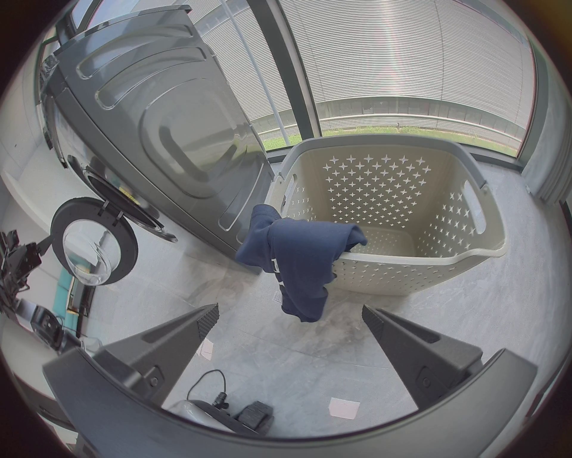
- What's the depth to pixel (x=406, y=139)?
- 23.4 cm
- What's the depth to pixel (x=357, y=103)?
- 56.9 cm
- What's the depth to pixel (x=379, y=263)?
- 18.7 cm
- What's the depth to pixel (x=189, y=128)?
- 25.6 cm
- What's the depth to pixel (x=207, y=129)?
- 29.9 cm
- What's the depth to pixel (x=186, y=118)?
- 24.5 cm
